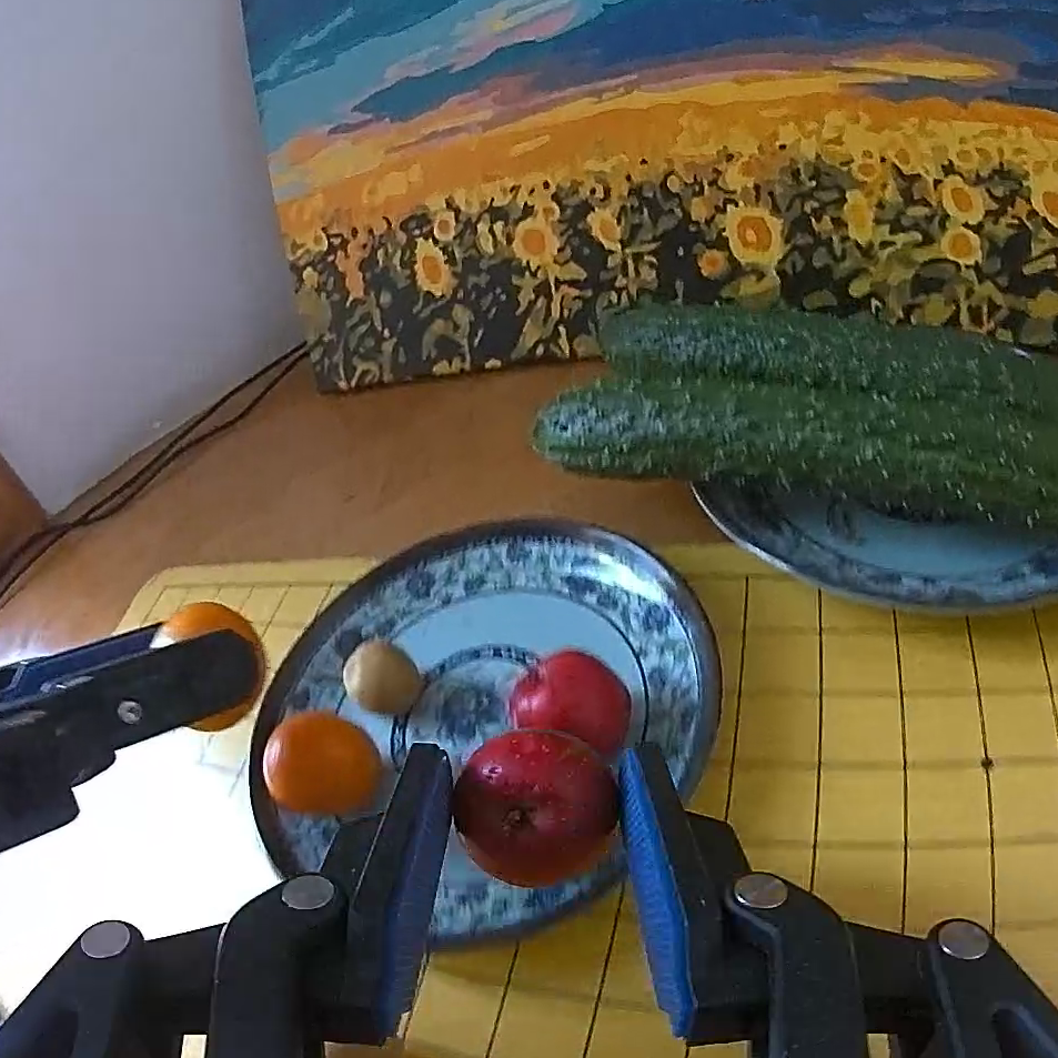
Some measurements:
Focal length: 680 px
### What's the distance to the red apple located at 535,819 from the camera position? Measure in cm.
I'd estimate 11.1 centimetres.

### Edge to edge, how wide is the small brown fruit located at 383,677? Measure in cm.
Around 2.5 centimetres across.

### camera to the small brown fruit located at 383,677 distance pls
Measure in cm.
It's roughly 20.1 centimetres from the lens.

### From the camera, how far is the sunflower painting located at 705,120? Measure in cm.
Looks like 25.5 centimetres.

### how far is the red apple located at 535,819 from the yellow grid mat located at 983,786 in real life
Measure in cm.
Straight line: 12.0 centimetres.

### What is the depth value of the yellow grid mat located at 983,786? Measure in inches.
5.6 inches.

